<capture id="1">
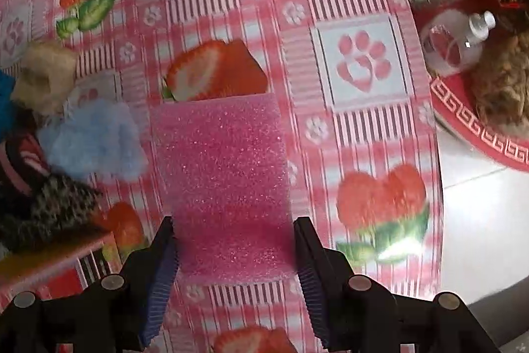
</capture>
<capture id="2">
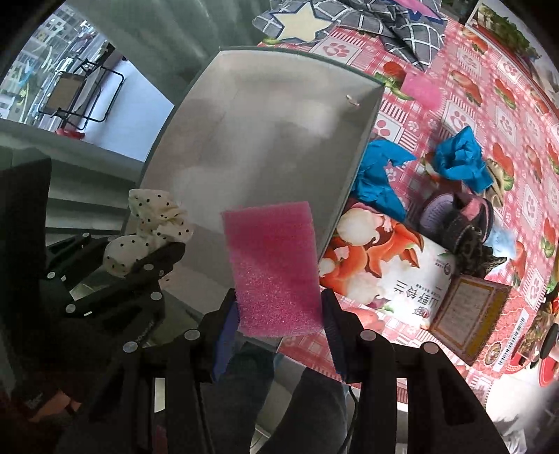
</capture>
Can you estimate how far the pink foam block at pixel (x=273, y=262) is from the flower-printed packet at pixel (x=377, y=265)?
About 0.125 metres
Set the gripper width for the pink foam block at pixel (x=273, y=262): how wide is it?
About 0.042 metres
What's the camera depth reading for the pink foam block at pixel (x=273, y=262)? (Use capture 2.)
About 0.106 metres
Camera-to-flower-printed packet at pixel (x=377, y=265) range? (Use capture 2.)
About 0.188 metres
